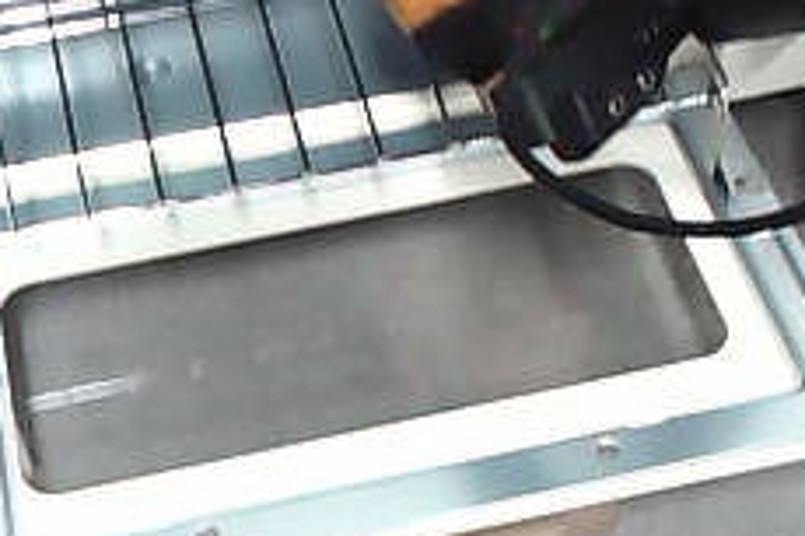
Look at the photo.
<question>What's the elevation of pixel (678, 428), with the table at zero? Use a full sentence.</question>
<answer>Pixel (678, 428) is 4.0 cm above the table.</answer>
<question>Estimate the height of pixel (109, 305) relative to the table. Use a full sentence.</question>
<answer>Measured up from the table, pixel (109, 305) is at 0.0 cm.</answer>
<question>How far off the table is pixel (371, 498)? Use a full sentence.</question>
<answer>Relative to the table, the height of pixel (371, 498) is 4.1 cm.</answer>
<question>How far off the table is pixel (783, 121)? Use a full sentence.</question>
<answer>Pixel (783, 121) is 0.0 cm above the table.</answer>
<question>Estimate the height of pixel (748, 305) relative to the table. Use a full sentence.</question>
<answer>Pixel (748, 305) is 3.5 cm above the table.</answer>
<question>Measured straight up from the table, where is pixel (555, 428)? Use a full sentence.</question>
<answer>Measured up from the table, pixel (555, 428) is at 4.0 cm.</answer>
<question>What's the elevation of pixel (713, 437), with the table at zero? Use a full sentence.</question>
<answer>Measured up from the table, pixel (713, 437) is at 4.1 cm.</answer>
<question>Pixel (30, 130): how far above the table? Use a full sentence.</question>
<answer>Measured up from the table, pixel (30, 130) is at 3.8 cm.</answer>
